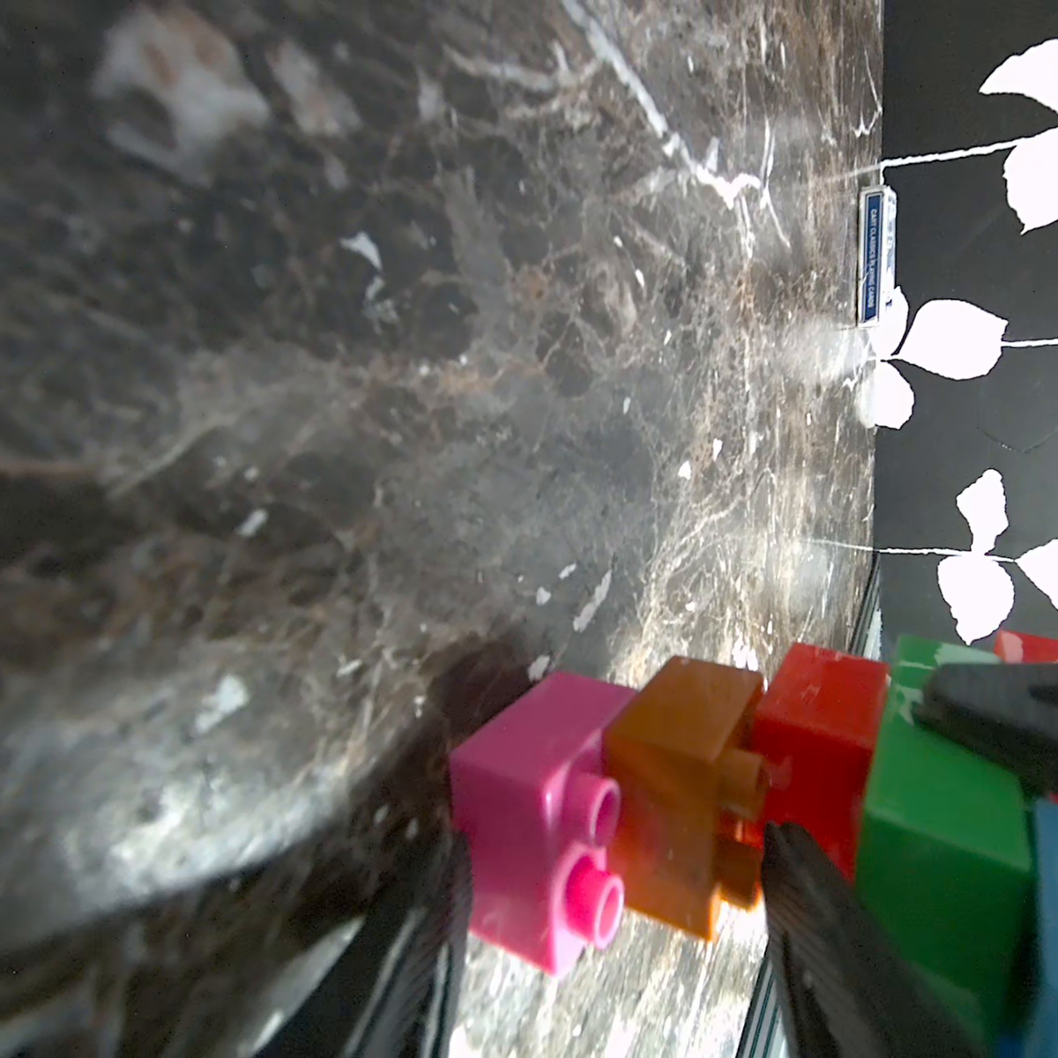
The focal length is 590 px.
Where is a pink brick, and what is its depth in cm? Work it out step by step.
Location: (534, 791)
Edges: (454, 819), (615, 827)
Size in pixels = √((615 - 454)² + (827 - 819)²) = 161 px
Actual size ≈ 2.6 cm
Distance = focal length × actual size / size in pixels = 590 × 2.6 / 161 = 9.5 cm
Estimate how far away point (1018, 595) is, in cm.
67.4
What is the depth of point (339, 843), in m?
0.079
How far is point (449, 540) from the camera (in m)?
0.094
